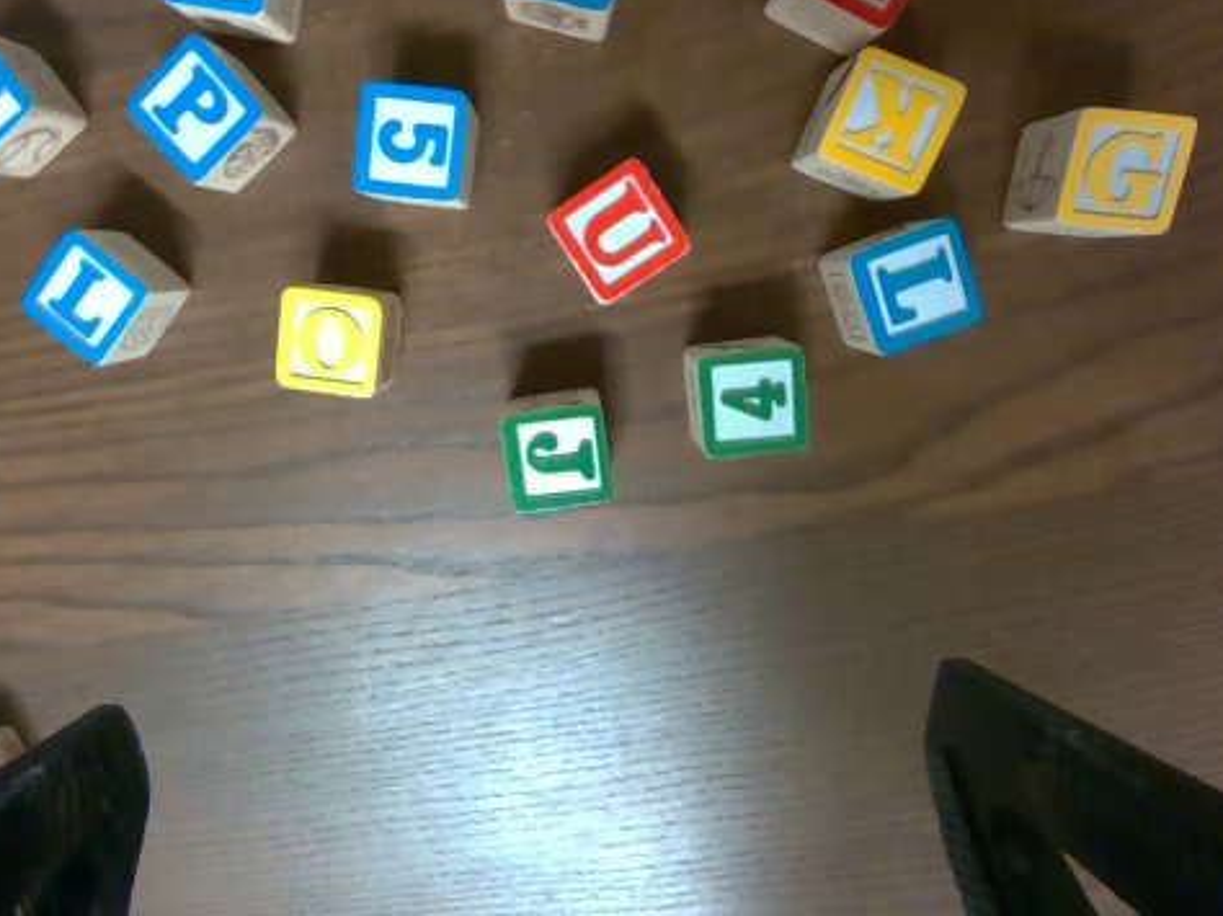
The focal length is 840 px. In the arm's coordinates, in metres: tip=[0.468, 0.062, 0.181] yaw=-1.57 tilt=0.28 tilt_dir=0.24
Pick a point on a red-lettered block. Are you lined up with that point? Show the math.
Red-lettered block: at (615, 228)
Where the gripper would land: (546, 479)
Error right in the picture ~ 0.019 m
Error up in the picture ~ 0.072 m
Picture right, in the arm's axes = (cos(yaw), sin(yaw)) = (cos(-1.57), sin(-1.57)) = (0.001, -1.000)
Picture up, in the arm's axes = (-sin(yaw), cos(yaw)) = (1.000, 0.001)
Move = error right * picture right + error up * picture up = 0.019 * (0.001, -1.000) + 0.072 * (1.000, 0.001) = (0.072, -0.019) m
New position = tip + move = (0.468, 0.062) + (0.072, -0.019) = (0.540, 0.043) m
Length of the move = sqrt(0.072**2 + (-0.019)**2) = 0.074 m
Lined up (within 0.02 m)? 0.074 >= 0.02, so no
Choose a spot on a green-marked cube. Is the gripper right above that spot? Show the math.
Green-marked cube: at (553, 429)
Where the gripper would land: (546, 479)
Error right in the picture ~ 0.002 m
Error up in the picture ~ 0.015 m
Picture right, in the arm's axes = (cos(yaw), sin(yaw)) = (cos(-1.57), sin(-1.57)) = (0.001, -1.000)
Picture up, in the arm's axes = (-sin(yaw), cos(yaw)) = (1.000, 0.001)
Move = error right * picture right + error up * picture up = 0.002 * (0.001, -1.000) + 0.015 * (1.000, 0.001) = (0.015, -0.002) m
New position = tip + move = (0.468, 0.062) + (0.015, -0.002) = (0.483, 0.060) m
Length of the move = sqrt(0.015**2 + (-0.002)**2) = 0.015 m
Lined up (within 0.02 m)? 0.015 < 0.02, so yes
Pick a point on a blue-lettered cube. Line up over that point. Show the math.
Blue-lettered cube: at (202, 107)
Where the gripper would land: (546, 479)
Error right in the picture ~ -0.097 m
Error up in the picture ~ 0.106 m
Picture right, in the arm's axes = (cos(yaw), sin(yaw)) = (cos(-1.57), sin(-1.57)) = (0.001, -1.000)
Picture up, in the arm's axes = (-sin(yaw), cos(yaw)) = (1.000, 0.001)
Move = error right * picture right + error up * picture up = -0.097 * (0.001, -1.000) + 0.106 * (1.000, 0.001) = (0.106, 0.097) m
New position = tip + move = (0.468, 0.062) + (0.106, 0.097) = (0.574, 0.159) m
Length of the move = sqrt(0.106**2 + 0.097**2) = 0.144 m
Lined up before moving (within 0.02 m)? 0.144 >= 0.02, so no
